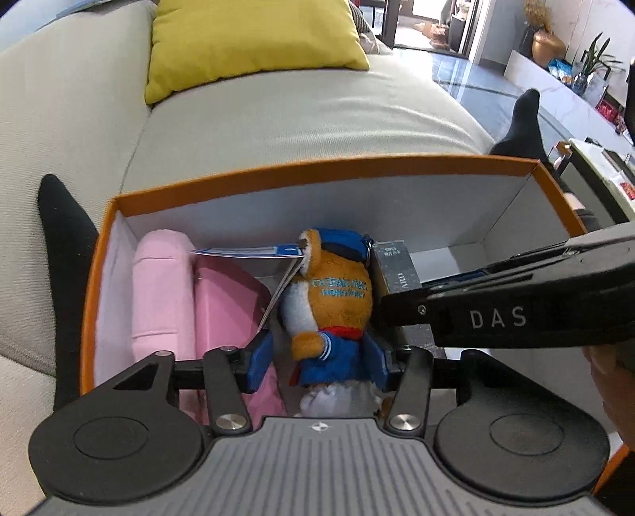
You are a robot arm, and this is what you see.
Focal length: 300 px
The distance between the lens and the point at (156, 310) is 134 mm.
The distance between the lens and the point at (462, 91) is 1564 mm.
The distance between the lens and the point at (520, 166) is 171 mm.
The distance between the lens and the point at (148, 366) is 84 mm.
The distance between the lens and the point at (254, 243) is 189 mm.
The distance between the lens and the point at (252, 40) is 424 mm.
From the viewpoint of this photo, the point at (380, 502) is 38 mm away.
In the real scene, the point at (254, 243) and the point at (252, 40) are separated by 469 mm, point to point.
